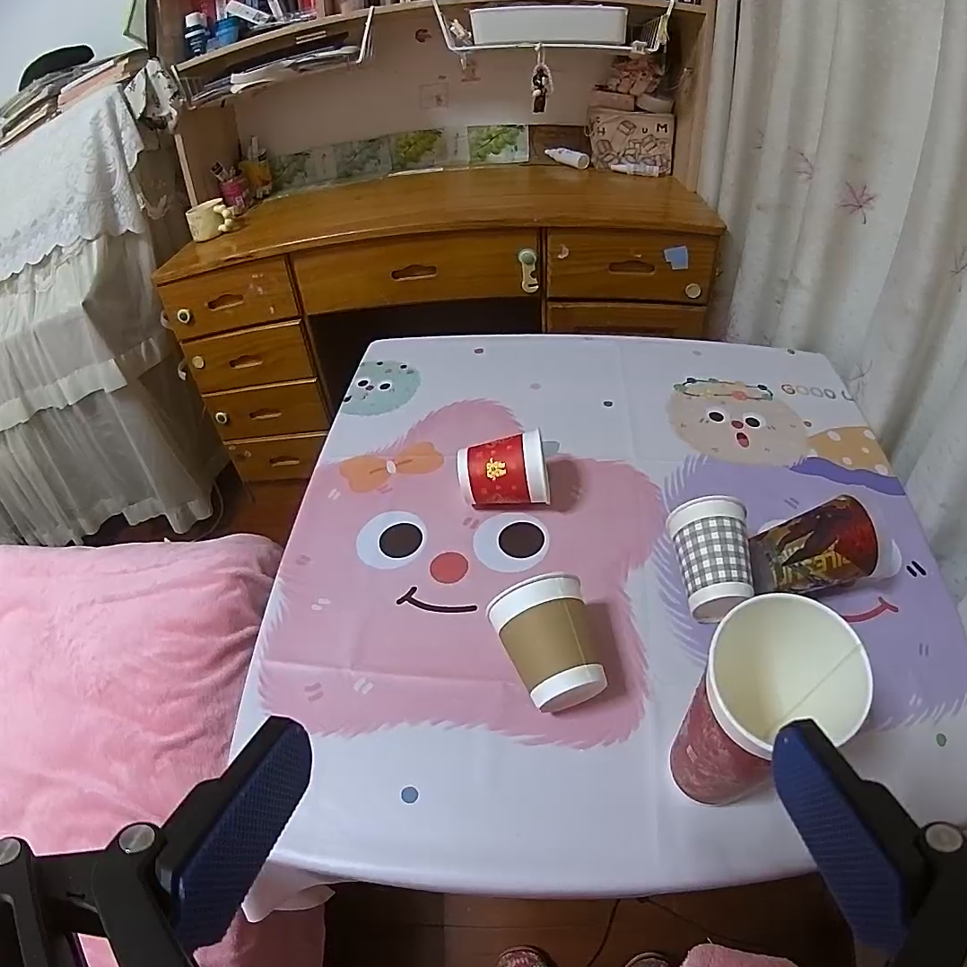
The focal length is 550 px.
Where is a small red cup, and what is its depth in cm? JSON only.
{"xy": [503, 469], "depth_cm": 50.4}
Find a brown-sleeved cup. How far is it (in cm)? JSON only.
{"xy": [546, 642], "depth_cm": 39.1}
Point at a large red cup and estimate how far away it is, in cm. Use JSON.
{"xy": [775, 696], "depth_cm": 28.4}
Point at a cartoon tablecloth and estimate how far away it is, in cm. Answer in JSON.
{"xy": [470, 795], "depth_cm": 37.7}
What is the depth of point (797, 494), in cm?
56.3
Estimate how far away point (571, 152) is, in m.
1.191
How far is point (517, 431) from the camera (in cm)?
61.9
